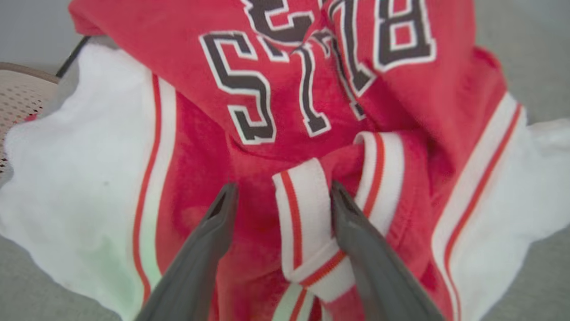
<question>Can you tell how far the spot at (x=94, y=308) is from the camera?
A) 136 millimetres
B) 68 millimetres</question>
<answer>A</answer>
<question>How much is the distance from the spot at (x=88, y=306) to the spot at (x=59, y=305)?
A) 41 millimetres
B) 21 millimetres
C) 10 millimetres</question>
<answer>B</answer>
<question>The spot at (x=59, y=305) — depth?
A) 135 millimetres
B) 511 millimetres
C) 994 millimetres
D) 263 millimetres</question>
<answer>A</answer>
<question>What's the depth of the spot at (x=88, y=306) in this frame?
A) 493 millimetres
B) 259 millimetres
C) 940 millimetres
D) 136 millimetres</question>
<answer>D</answer>
